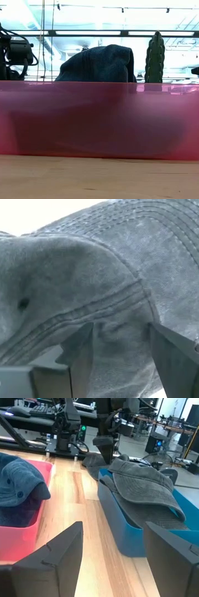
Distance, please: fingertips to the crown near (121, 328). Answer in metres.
0.003 m.
